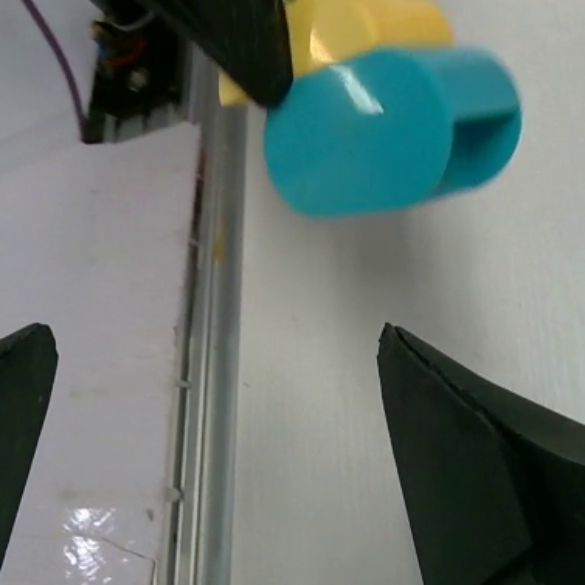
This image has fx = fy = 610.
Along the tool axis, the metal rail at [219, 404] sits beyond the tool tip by 3 inches.
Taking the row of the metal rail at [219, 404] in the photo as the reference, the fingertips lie above it.
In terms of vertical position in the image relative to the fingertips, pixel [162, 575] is further down.
